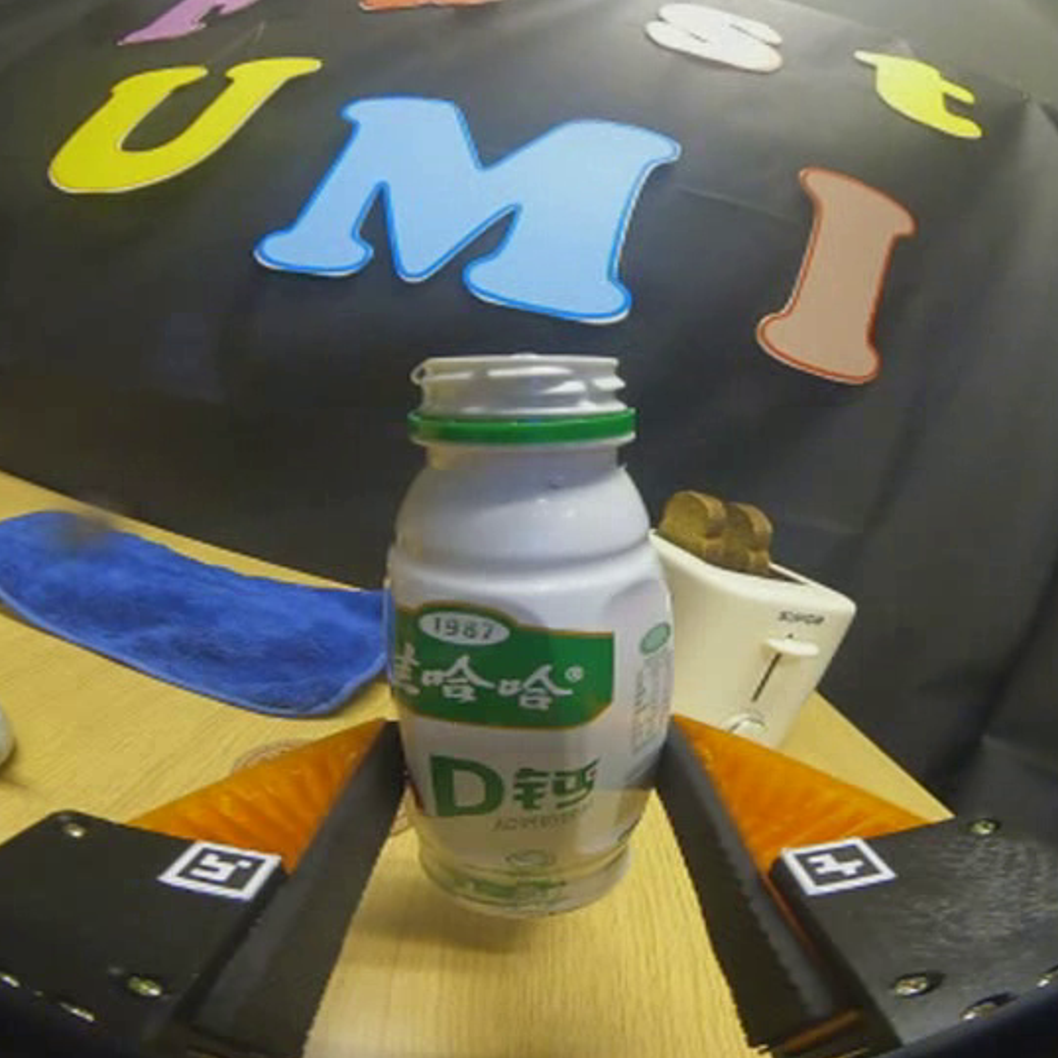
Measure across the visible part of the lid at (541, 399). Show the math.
Physical size ≈ 3.6 cm
Edges: (421, 399), (620, 399)
Size in the image = 620 - 421 = 199 px
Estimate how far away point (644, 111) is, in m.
0.440
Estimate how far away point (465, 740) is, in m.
0.109
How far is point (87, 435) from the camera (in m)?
0.552
